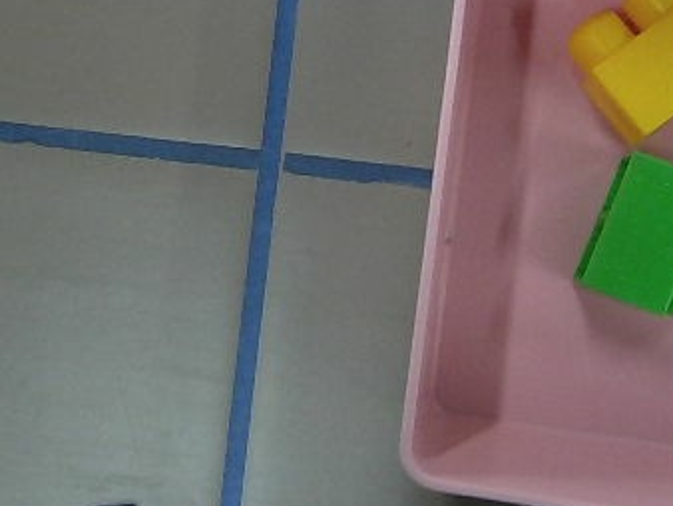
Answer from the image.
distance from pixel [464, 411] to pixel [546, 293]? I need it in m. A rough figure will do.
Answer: 0.07
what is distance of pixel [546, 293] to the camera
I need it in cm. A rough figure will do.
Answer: 43
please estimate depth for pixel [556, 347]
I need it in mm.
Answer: 429
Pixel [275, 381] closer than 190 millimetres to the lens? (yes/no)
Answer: No.
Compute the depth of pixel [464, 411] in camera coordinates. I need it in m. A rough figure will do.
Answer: 0.43
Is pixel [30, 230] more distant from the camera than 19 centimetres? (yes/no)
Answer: Yes.
